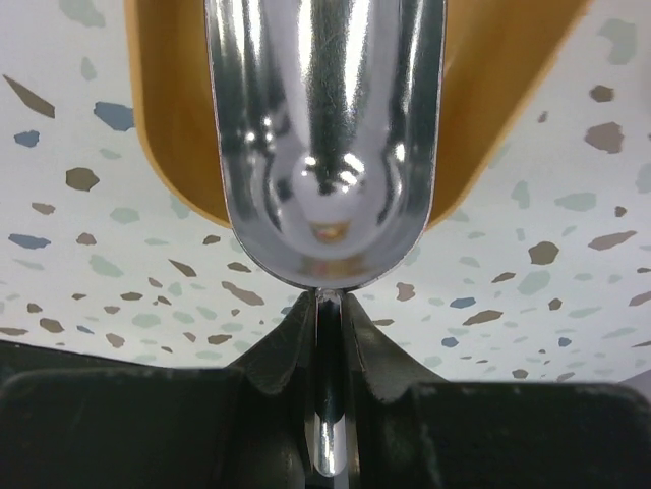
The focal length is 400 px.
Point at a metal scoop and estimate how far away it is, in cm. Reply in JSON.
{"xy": [327, 86], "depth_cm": 10.1}
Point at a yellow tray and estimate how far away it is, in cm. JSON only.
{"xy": [502, 43], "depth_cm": 12.1}
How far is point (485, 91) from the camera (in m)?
0.13
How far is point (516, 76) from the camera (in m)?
0.12
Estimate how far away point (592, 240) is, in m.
0.21
